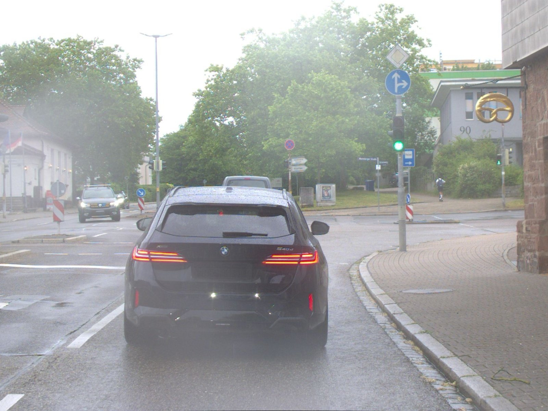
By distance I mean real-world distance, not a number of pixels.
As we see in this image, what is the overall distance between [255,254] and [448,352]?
6.51ft

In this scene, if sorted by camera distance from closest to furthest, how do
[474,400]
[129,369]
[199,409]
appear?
[199,409] < [474,400] < [129,369]

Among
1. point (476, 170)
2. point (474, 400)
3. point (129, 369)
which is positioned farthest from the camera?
point (476, 170)

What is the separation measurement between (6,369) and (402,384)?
3270mm

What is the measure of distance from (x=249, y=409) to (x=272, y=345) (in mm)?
1890

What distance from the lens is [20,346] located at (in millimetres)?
10727

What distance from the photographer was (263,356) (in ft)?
32.5

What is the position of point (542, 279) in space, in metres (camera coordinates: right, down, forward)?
(3.94, 1.08, 17.24)

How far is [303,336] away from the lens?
9893 mm

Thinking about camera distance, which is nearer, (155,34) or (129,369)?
(129,369)

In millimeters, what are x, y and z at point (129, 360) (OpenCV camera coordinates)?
(-1232, 1311, 10007)

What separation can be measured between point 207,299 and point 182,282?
254 mm

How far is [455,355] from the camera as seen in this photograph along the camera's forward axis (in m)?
10.3

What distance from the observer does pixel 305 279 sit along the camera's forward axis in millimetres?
9935

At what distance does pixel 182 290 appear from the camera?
390 inches

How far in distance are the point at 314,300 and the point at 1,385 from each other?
266 cm

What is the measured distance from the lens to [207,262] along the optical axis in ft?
32.5

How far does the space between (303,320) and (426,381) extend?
118cm

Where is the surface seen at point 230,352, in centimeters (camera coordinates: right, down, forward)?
(-37, 123, 992)

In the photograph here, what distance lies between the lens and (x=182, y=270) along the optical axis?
9944 mm

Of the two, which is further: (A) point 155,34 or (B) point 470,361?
(A) point 155,34

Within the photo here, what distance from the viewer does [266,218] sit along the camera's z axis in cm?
1003

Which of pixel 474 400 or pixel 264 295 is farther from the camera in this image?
pixel 264 295
